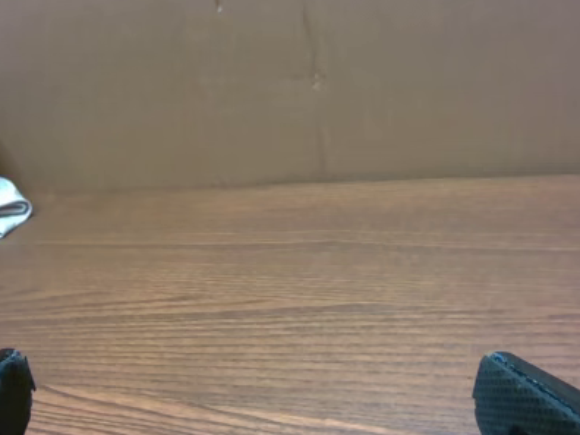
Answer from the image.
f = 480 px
Relative to the camera, the spot at pixel column 81, row 321 sits at a depth of 43.2 centimetres.
The spot at pixel column 513, row 230 and the spot at pixel column 277, row 355 sit about 27.2 centimetres from each other.
The distance between the lens and the spot at pixel column 511, row 119 is 56.8 centimetres.
